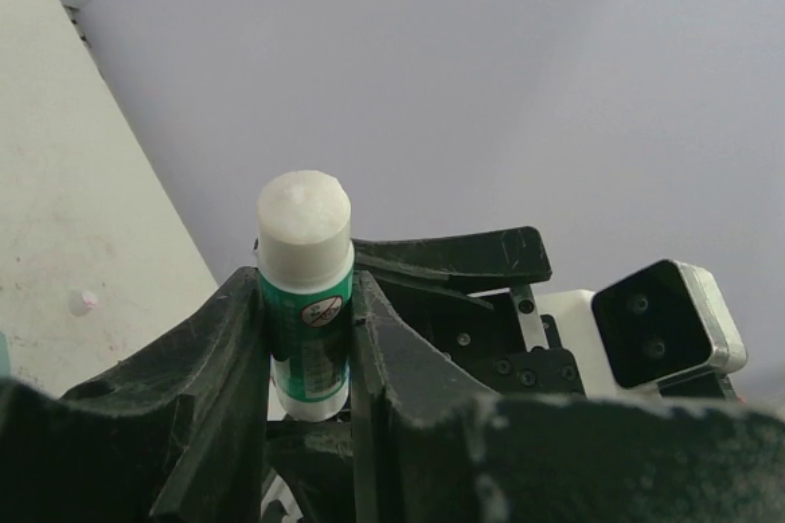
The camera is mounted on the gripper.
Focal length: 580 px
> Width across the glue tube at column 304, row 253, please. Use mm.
18 millimeters
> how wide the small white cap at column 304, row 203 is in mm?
16 millimeters
